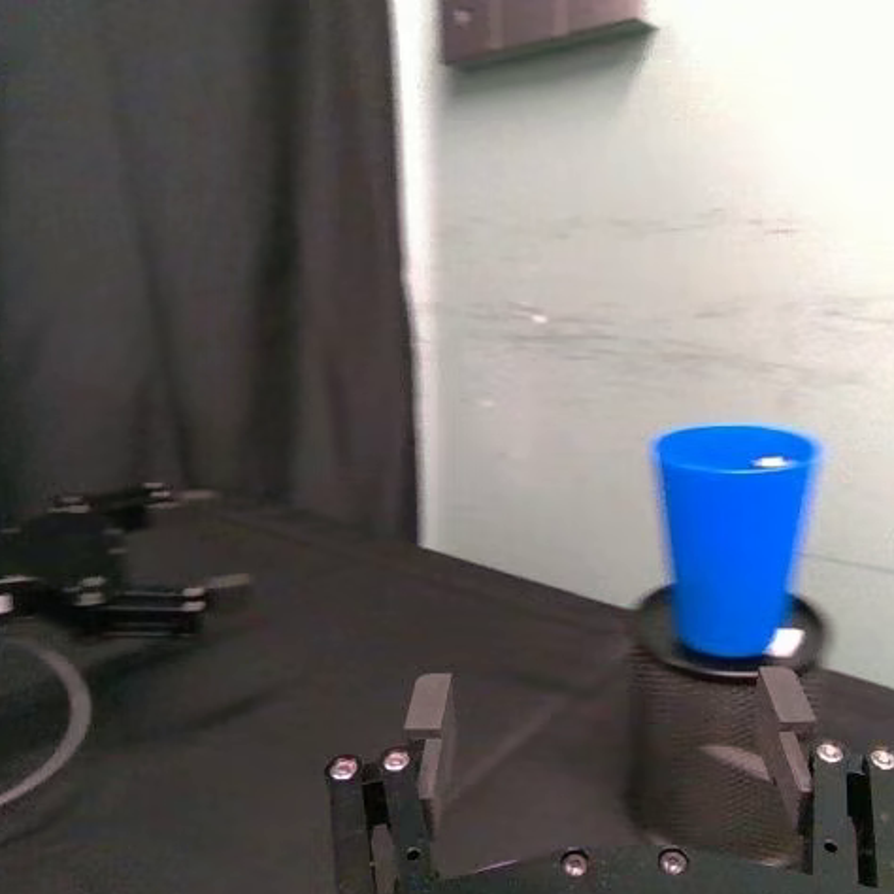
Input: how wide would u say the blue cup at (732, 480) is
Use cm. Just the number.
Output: 4.8
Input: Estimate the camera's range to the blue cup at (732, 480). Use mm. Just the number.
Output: 261
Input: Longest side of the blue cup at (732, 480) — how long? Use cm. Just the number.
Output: 9.6
